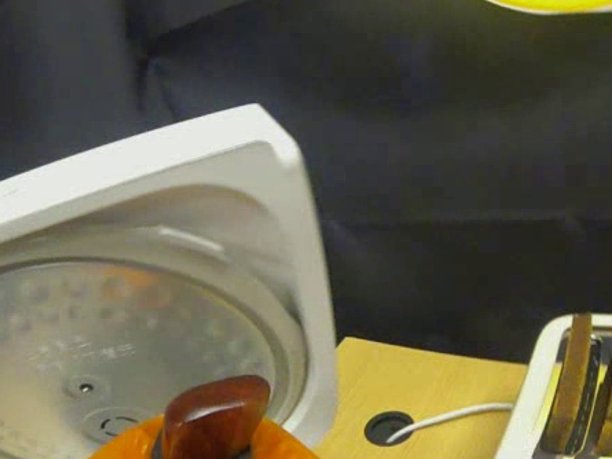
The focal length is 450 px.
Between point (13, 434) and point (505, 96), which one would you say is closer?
point (13, 434)

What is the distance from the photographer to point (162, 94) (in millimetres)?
643

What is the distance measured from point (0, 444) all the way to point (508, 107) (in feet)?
1.905

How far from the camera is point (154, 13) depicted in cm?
57.7

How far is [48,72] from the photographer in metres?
0.582

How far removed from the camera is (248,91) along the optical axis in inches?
23.14

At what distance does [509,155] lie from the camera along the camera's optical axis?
49.4cm

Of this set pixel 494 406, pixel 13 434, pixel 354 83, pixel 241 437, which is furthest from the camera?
pixel 354 83

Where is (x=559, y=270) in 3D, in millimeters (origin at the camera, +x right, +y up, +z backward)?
(338, -58, -514)

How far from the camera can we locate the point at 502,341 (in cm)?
58.1

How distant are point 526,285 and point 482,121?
9.58 inches

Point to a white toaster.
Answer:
(582, 447)

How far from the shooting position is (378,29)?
494 mm

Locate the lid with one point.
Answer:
[83,331]

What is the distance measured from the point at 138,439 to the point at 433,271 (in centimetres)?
53.0

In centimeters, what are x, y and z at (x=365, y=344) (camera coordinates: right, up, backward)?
(8.7, -17.7, -59.6)

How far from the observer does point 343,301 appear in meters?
0.661

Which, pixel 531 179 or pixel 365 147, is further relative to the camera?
pixel 365 147

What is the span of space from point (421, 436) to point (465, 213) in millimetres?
305
